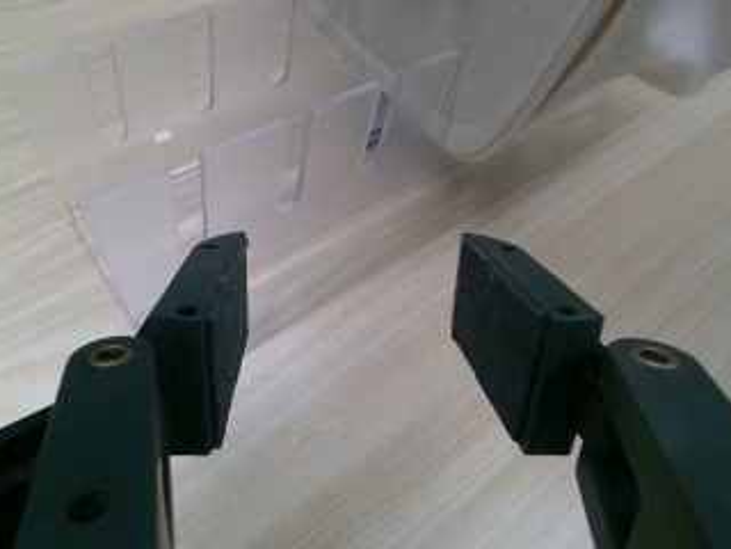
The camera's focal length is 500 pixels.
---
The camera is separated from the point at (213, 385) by 79 mm.
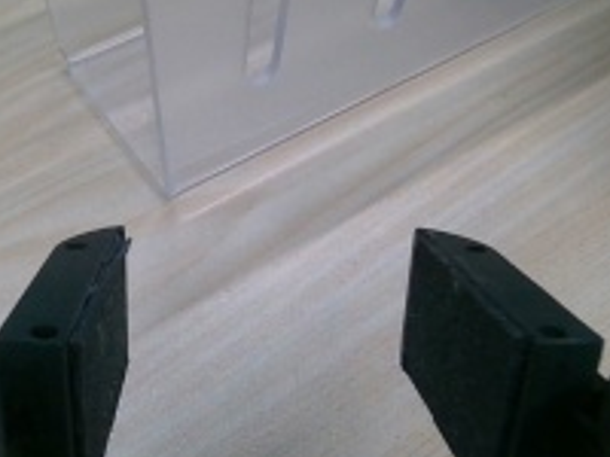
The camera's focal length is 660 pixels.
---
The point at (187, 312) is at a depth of 156 mm.
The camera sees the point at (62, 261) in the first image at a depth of 188 mm.
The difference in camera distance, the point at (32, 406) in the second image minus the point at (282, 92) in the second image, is -101 mm.
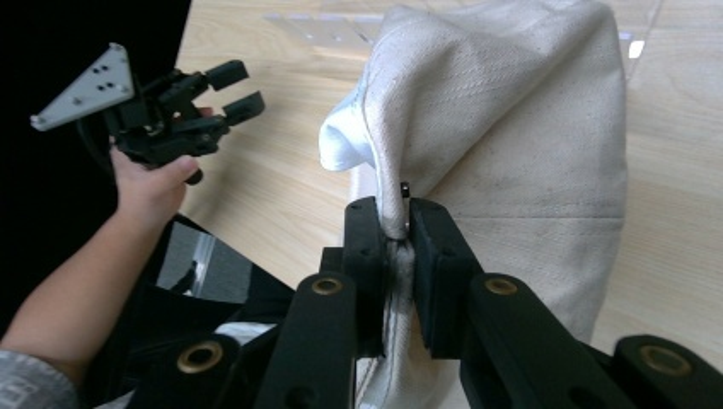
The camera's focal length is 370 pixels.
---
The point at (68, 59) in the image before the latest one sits 200 mm from the camera.
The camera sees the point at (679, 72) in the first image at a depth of 132 mm.
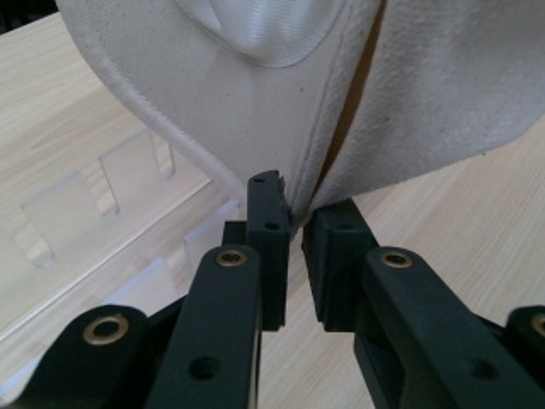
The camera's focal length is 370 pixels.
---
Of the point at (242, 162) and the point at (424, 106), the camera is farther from the point at (242, 162).
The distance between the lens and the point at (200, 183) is 245 mm.
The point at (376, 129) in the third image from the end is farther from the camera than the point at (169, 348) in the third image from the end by 47 mm.
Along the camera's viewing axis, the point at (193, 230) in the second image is 171 mm out.
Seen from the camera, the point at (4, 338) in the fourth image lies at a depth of 187 mm.
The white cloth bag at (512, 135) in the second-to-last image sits 152 mm from the camera.
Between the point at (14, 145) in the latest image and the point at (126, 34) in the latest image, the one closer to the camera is the point at (126, 34) in the latest image.
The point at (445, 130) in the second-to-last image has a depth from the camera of 120 mm.
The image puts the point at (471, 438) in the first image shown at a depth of 176 mm.
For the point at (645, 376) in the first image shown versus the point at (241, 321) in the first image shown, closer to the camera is the point at (645, 376) in the first image shown.
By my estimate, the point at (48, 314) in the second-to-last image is 380 mm from the camera.
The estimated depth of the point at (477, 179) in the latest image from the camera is 255 mm.
